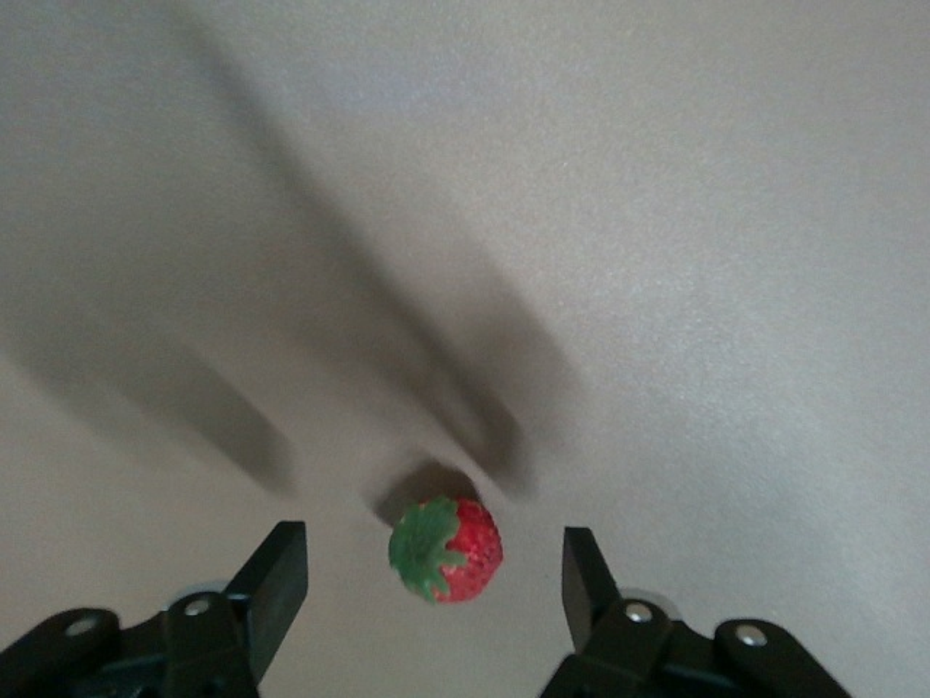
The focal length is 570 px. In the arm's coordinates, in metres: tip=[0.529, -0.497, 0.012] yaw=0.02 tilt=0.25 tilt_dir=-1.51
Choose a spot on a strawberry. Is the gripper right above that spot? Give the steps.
Strawberry: pixel (446, 550)
Spot straight below the gripper: (434, 568)
Error right in the picture ~ 0.004 m
Error up in the picture ~ 0.012 m
Picture right, in the arm's axes = (cos(yaw), sin(yaw)) = (cos(0.02), sin(0.02)) = (1.000, 0.020)
Picture up, in the arm's axes = (-sin(yaw), cos(yaw)) = (-0.020, 1.000)
Move = error right * picture right + error up * picture up = 0.004 * (1.000, 0.020) + 0.012 * (-0.020, 1.000) = (0.004, 0.012) m
Goal = tip + move = (0.529, -0.497) + (0.004, 0.012) = (0.533, -0.485) m
Length of the move = sqrt(0.004**2 + 0.012**2) = 0.013 m
Lined up (within 0.02 m)? 0.013 < 0.02, so yes
